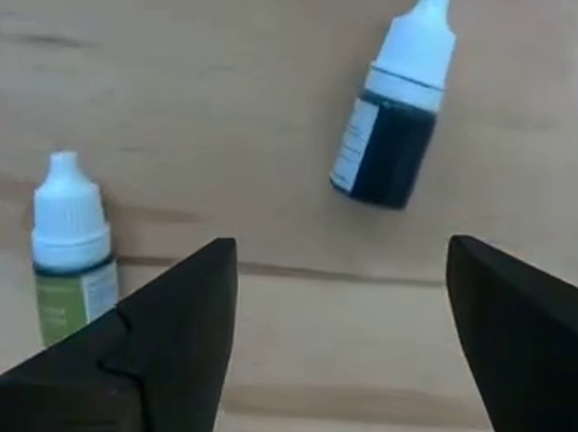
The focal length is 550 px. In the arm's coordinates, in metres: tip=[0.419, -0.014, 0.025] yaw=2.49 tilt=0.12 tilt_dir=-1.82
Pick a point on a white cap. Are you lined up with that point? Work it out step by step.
White cap: at (413, 51)
Spot straight below the gripper: (350, 214)
Error right in the picture ≈ 0.011 m
Error up in the picture ≈ 0.041 m
Picture right, in the arm's axes = (cos(yaw), sin(yaw)) = (cos(2.49), sin(2.49)) = (-0.795, 0.606)
Picture up, in the arm's axes = (-sin(yaw), cos(yaw)) = (-0.606, -0.795)
Move = error right × picture right + error up × picture up = 0.011 × (-0.795, 0.606) + 0.041 × (-0.606, -0.795) = (-0.034, -0.026) m
New position = tip + move = (0.419, -0.014) + (-0.034, -0.026) = (0.385, -0.040) m
Length of the move = √((-0.034)² + (-0.026)²) = 0.043 m
Lined up (within 0.02 m)? 0.043 ≥ 0.02, so no
